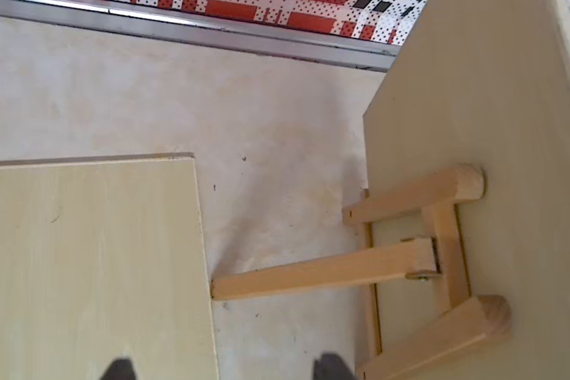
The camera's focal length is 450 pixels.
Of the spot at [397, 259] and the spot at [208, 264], the spot at [397, 259] is higher.
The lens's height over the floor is 17.5 in.
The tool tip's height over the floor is 13.5 in.
